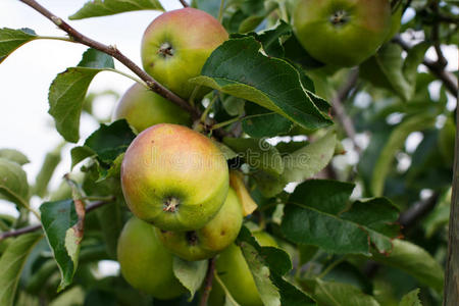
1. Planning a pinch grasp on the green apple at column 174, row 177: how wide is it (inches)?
2.7in.
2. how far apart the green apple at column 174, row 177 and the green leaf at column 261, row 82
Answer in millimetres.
85mm.
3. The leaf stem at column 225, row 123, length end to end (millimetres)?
24mm.
